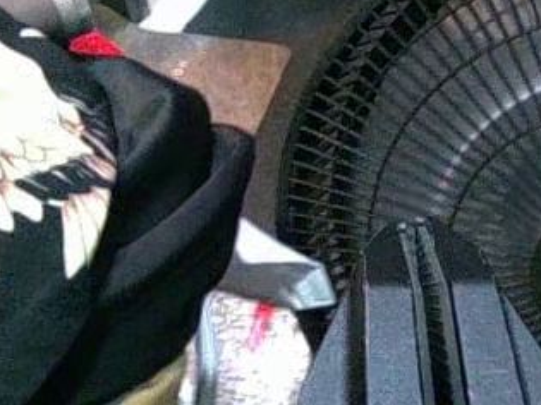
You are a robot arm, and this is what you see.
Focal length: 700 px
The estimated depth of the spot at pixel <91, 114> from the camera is 21.2 cm.
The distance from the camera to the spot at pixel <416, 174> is 31.0 cm.
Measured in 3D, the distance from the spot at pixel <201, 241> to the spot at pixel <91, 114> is 5.0 cm.
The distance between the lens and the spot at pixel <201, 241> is 21.9 cm.
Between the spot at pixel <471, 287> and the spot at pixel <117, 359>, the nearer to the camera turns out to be the spot at pixel <471, 287>.
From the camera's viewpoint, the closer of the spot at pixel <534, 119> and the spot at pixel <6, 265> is the spot at pixel <6, 265>.
